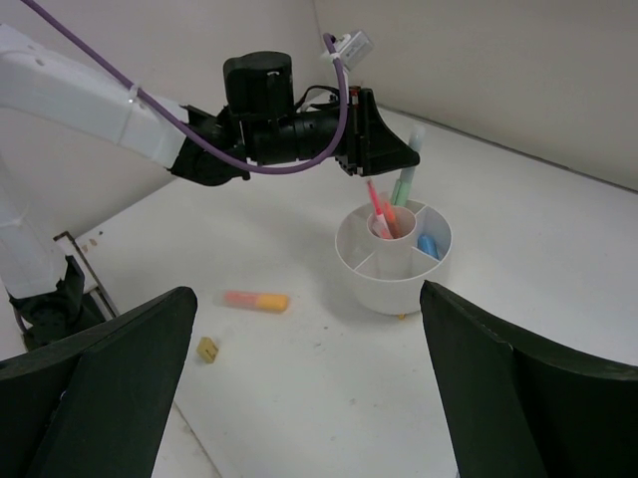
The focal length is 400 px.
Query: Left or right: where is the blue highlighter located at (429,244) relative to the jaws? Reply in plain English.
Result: To grasp the blue highlighter located at (429,244), the jaws have to slide right.
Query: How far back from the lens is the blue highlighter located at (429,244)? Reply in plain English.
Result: The blue highlighter located at (429,244) lies at roughly 51.6 cm from the camera.
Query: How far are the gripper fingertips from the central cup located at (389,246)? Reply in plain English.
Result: The distance from the fingertips to the central cup located at (389,246) is 34.1 cm.
